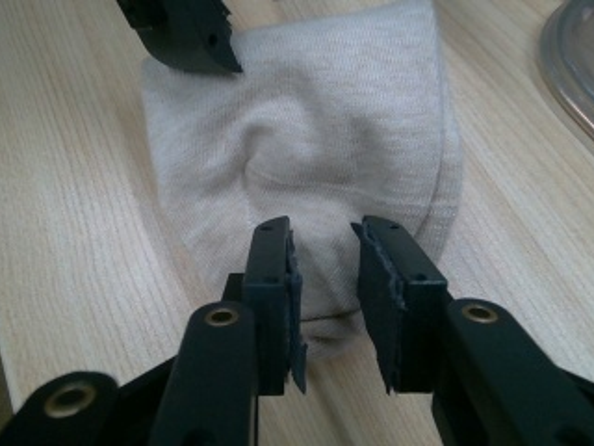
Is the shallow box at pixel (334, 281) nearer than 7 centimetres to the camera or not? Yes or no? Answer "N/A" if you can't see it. N/A
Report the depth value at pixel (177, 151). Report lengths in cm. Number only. 11.0
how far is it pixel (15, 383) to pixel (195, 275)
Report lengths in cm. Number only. 5.7
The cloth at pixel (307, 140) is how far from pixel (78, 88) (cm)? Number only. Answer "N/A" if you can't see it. 10.0
